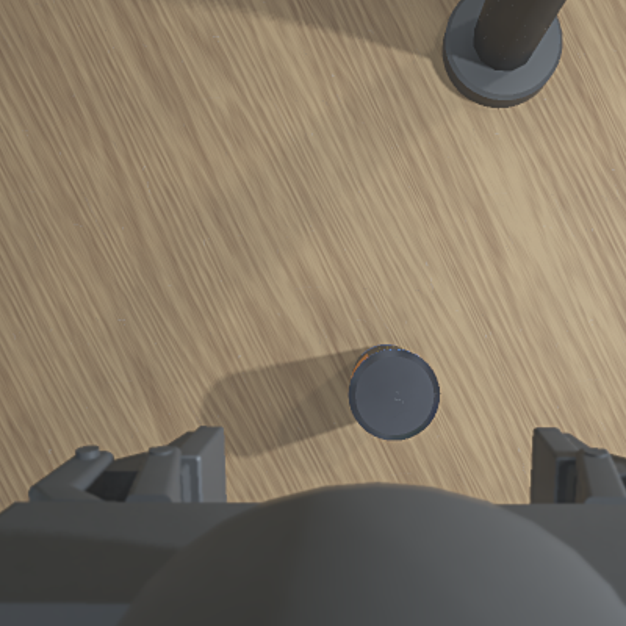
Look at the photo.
<question>For the gripper to line up with the point at 273,213, what vertical move in the tool frame is needed?
(A) up by 71 millimeters (B) down by 71 millimeters</question>
<answer>(A) up by 71 millimeters</answer>
<question>Please report the left/right offset of the point at 273,213 from the gripper.
(A) right by 83 millimeters (B) left by 83 millimeters</question>
<answer>(B) left by 83 millimeters</answer>
<question>Relative move from jaws to the point at 537,197?
(A) left by 125 millimeters, down by 83 millimeters, forward by 358 millimeters (B) right by 125 millimeters, up by 83 millimeters, forward by 358 millimeters (C) left by 125 millimeters, up by 83 millimeters, forward by 358 millimeters (D) right by 125 millimeters, down by 83 millimeters, forward by 358 millimeters</question>
<answer>(B) right by 125 millimeters, up by 83 millimeters, forward by 358 millimeters</answer>
<question>How far ahead of the fingertips, in the direction they point, is the can?
(A) 201 millimeters (B) 403 millimeters</question>
<answer>(A) 201 millimeters</answer>
<question>how far till the fingertips are even with the point at 273,213
(A) 351 millimeters (B) 174 millimeters</question>
<answer>(A) 351 millimeters</answer>
<question>Tell me how the hand must move, in its own frame, to be at the point at 240,243.
(A) left by 108 millimeters, down by 48 millimeters, forward by 346 millimeters (B) left by 108 millimeters, up by 48 millimeters, forward by 346 millimeters (C) right by 108 millimeters, up by 48 millimeters, forward by 346 millimeters (D) right by 108 millimeters, down by 48 millimeters, forward by 346 millimeters</question>
<answer>(B) left by 108 millimeters, up by 48 millimeters, forward by 346 millimeters</answer>
<question>Is the arm lined up on the can, give or take 20 millimeters?
(A) Yes (B) No</question>
<answer>(B) No</answer>
